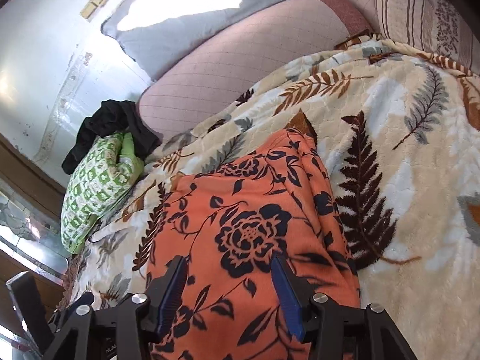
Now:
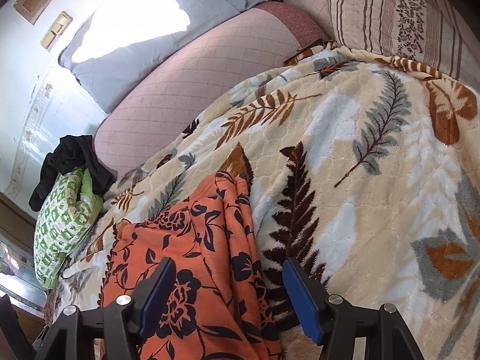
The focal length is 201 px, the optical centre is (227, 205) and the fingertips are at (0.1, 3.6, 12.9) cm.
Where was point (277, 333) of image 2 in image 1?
[355, 269]
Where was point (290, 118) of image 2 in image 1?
[348, 93]
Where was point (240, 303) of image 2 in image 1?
[327, 235]
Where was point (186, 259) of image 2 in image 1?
[268, 196]
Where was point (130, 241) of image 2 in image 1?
[187, 192]
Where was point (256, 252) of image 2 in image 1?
[332, 195]
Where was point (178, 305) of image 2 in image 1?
[266, 240]
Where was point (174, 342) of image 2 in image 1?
[255, 278]
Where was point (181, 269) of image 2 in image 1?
[264, 205]
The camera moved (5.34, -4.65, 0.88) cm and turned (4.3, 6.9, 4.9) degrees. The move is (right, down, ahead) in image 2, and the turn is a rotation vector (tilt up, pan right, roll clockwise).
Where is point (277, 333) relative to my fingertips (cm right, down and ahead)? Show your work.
Match in image 1: (355, 269)
Lens distortion: too large to triangulate
Depth by eye: about 13.2 cm
Right of the camera: about 3.9 cm
Down from the camera: about 10.1 cm
Offset = (right, down, depth) - fingertips = (3.9, 10.1, 13.2) - (0.1, 3.6, 12.9) = (3.8, 6.5, 0.3) cm
Is that point where the fingertips would close? no
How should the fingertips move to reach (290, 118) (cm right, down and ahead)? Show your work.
Match in image 1: (348, 93)
Lens distortion: too large to triangulate
Depth by eye: about 26.3 cm
Right of the camera: about 9.2 cm
Down from the camera: about -12.8 cm
Offset = (right, down, depth) - fingertips = (9.2, -12.8, 26.3) - (0.1, 3.6, 12.9) = (9.1, -16.4, 13.4) cm
Is that point where the fingertips would close? no
